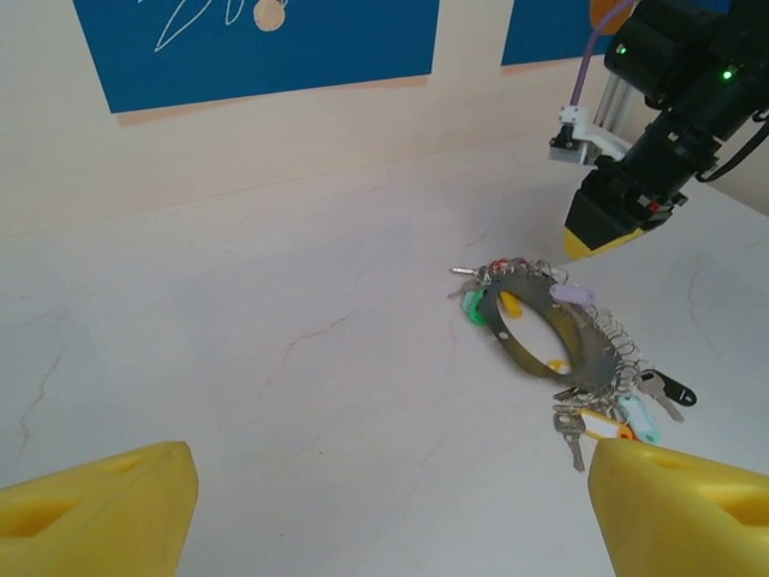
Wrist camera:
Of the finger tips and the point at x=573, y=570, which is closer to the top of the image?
The finger tips.
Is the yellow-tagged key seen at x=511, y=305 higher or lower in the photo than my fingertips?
Higher.
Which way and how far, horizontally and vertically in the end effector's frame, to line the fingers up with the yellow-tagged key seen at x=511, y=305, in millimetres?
Right by 129 millimetres and down by 161 millimetres.
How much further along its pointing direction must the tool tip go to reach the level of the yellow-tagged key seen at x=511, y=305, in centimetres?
37.4 centimetres.
